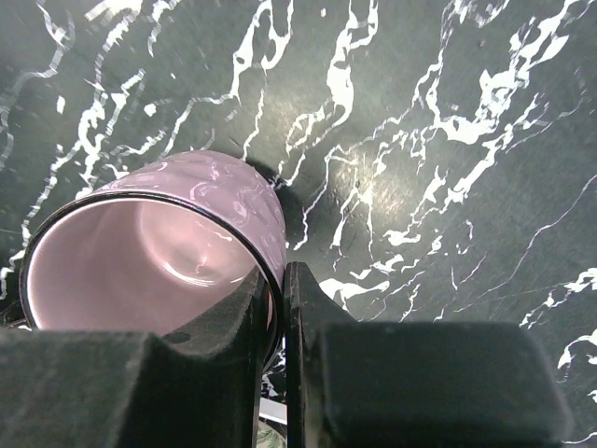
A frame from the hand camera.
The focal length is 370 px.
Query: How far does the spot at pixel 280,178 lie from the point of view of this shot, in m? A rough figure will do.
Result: 0.24 m
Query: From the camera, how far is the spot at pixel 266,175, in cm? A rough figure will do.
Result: 24 cm
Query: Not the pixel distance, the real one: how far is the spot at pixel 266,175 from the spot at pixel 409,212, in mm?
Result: 96 mm
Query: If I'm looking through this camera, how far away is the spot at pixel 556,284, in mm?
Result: 244 mm
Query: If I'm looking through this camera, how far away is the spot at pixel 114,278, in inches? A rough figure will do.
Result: 6 in
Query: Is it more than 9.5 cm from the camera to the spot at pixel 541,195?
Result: yes
